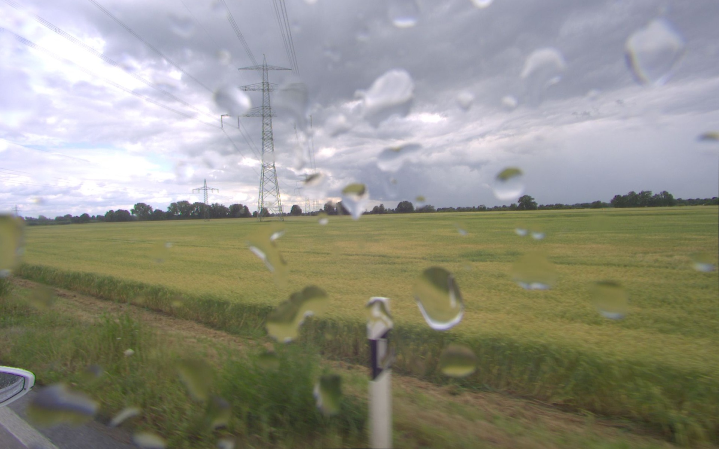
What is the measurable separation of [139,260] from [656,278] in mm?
22801

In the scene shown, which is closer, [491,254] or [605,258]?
[605,258]

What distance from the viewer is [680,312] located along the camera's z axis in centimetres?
785

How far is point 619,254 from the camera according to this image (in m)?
19.4

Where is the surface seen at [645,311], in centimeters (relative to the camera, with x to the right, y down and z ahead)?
(613, 166, 789)

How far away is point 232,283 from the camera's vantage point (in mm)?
12197

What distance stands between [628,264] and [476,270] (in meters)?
6.23

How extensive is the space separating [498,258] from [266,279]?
36.5 feet

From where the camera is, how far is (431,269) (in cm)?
1469

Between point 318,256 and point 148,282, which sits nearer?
point 148,282

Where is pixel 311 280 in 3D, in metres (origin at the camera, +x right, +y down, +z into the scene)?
(-1.64, 1.60, 12.38)

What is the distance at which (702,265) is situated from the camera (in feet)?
48.3

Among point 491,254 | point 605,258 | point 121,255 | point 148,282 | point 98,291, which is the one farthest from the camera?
point 121,255

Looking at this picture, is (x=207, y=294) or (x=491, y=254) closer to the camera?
(x=207, y=294)

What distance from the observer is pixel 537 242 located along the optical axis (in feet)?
90.9

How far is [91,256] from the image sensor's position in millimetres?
22381

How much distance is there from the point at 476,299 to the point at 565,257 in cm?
1152

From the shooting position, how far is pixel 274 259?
64.6 ft

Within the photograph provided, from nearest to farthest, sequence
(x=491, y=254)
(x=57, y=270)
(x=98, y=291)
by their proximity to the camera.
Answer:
(x=98, y=291) → (x=57, y=270) → (x=491, y=254)

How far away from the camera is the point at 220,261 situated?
1865 centimetres

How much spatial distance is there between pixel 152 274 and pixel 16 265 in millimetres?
11240

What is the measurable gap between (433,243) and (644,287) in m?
18.2

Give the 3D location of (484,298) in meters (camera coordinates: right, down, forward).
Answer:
(3.23, 1.69, 9.57)
